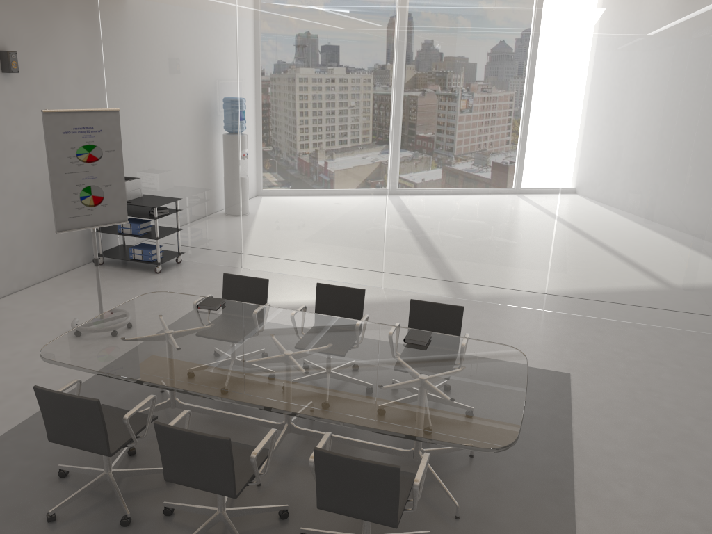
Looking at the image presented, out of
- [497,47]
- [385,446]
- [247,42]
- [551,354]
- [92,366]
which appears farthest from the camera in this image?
[247,42]

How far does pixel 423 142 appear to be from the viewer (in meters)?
6.80

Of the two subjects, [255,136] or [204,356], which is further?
[255,136]

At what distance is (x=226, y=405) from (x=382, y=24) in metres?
4.27

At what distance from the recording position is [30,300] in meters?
6.68

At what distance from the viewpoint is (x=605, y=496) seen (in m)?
3.89

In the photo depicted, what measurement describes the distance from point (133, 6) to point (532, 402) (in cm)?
634

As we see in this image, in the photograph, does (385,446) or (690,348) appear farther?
(690,348)

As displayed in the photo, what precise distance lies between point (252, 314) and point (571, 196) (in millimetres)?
3732

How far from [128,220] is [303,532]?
214 inches

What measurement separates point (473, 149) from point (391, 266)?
1.67m

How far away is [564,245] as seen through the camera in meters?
6.66

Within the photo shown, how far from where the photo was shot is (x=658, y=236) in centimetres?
634

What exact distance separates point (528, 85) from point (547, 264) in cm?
192

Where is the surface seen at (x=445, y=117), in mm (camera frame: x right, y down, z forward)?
(963, -1616, 6649)

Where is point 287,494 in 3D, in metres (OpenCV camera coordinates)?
(-0.42, 1.40, 3.79)

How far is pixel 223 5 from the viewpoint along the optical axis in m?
7.04

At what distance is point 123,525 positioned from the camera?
11.4 feet

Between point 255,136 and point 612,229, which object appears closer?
point 612,229

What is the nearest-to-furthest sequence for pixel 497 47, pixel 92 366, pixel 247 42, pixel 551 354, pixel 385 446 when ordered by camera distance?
pixel 92 366
pixel 385 446
pixel 551 354
pixel 497 47
pixel 247 42

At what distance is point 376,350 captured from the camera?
413 centimetres

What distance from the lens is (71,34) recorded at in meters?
7.19

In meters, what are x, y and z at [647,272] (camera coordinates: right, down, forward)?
(3.06, 0.06, 6.48)
